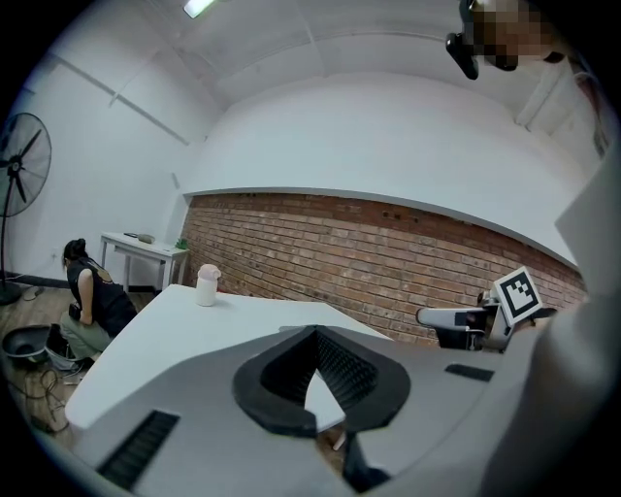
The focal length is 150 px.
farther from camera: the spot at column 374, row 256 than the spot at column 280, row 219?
No
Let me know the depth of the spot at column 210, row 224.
Roughly 1.391 meters
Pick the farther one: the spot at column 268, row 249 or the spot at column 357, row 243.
The spot at column 268, row 249
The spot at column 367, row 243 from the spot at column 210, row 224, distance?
Roughly 1.553 meters
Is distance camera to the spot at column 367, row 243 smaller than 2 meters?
Yes
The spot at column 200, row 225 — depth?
Roughly 1.460 meters
